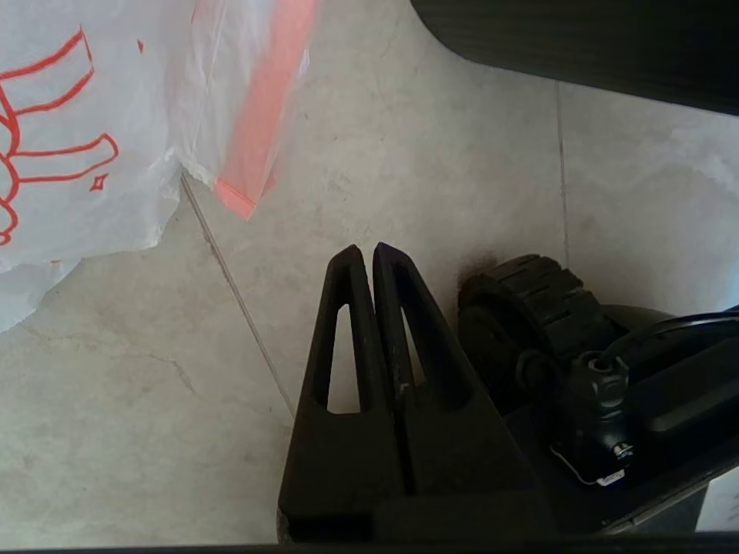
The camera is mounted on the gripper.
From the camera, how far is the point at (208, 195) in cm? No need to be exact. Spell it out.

Thirty-four centimetres.

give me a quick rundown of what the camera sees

A black two-finger gripper points out over a pale tiled floor, with its jaws nearly closed. White plastic bags with red markings lie at the upper left, and a chunky black wheel with a cable and dark hardware is at the lower right. A dark, rounded-corner surface pokes in at the top right.

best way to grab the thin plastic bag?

Pinch a loose fold gently

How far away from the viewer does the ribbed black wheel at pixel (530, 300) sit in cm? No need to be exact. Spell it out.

Thirty-seven centimetres.

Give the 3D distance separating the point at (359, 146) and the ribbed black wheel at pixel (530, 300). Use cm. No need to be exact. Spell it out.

Seventeen centimetres.

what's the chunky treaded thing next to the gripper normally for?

Rolling a vehicle or robot along

